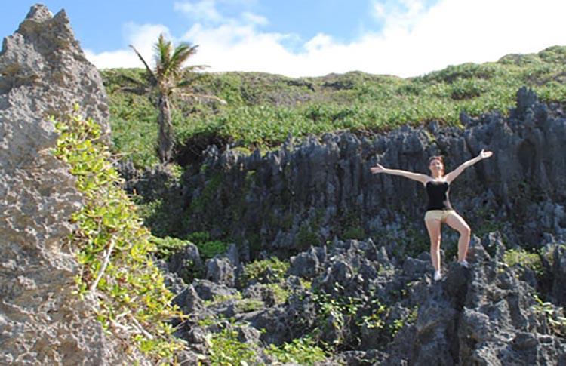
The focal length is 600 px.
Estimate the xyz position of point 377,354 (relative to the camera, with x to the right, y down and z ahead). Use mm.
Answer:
(992, 1794, 6250)

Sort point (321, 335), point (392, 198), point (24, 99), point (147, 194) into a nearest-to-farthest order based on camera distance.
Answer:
point (24, 99) < point (321, 335) < point (392, 198) < point (147, 194)

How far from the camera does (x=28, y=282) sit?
278 cm

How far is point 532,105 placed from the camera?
13867mm

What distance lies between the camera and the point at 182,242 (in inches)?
527

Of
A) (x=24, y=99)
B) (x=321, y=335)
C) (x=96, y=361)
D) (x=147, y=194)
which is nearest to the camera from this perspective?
(x=96, y=361)

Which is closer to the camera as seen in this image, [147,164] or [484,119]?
[484,119]

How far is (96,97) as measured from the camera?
12.8 feet

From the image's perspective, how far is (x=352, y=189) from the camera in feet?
46.0

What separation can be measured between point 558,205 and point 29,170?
11.5 meters

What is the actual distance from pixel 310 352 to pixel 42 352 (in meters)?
4.15

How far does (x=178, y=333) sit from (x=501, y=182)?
9.49 meters

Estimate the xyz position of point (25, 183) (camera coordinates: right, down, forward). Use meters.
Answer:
(-1.27, 0.00, 2.95)

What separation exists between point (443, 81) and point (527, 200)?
2029 centimetres

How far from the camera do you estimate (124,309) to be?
10.9 feet

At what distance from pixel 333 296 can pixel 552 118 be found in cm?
810

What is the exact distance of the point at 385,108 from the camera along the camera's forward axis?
2139 centimetres

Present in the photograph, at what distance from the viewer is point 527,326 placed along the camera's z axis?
4855mm

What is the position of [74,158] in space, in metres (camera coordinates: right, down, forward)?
(-1.15, -0.13, 3.28)

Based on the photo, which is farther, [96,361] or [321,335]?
[321,335]

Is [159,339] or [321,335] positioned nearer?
[159,339]

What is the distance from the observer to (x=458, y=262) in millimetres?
5473

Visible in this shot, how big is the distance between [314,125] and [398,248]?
7989 millimetres
